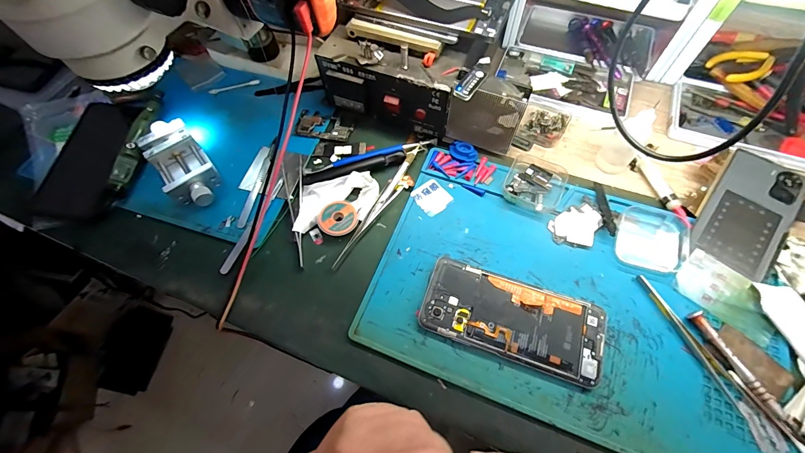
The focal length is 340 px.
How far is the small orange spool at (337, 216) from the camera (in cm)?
37.9
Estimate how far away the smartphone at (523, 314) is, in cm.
32.4
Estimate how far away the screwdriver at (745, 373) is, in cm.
29.6
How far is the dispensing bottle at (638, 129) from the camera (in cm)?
37.7
